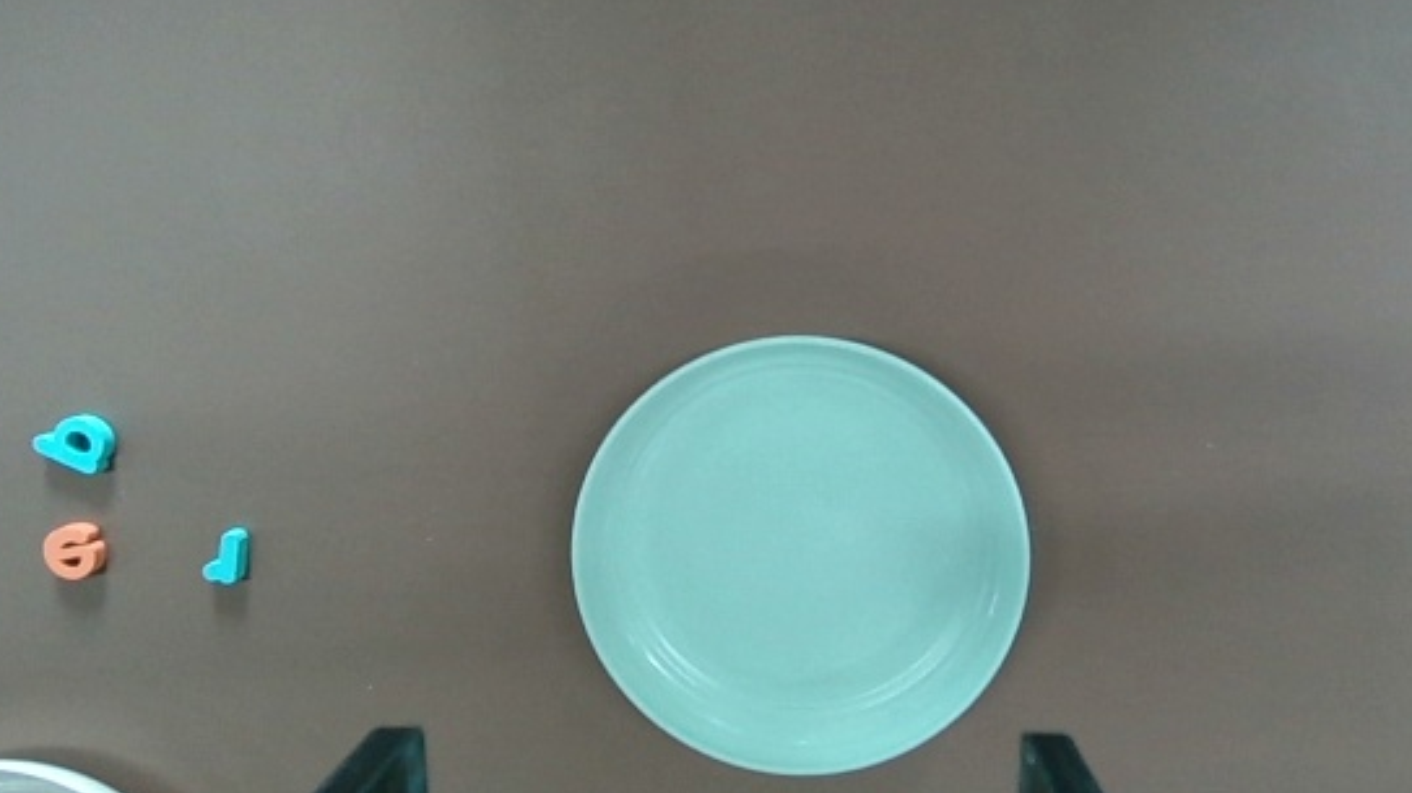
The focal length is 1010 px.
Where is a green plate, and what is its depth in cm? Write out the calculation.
Position in the image: (799, 549)
Endpoints: (598, 657), (1003, 455)
Size in pixels = √((1003 − 598)² + (657 − 455)²) = 453 px
Real size ≈ 20.1 cm
Depth = focal length × real size ÷ size in pixels = 1010 × 20.1 ÷ 453 = 44.8 cm
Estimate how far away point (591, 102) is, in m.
0.437
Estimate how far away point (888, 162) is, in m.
0.434
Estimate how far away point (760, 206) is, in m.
0.440
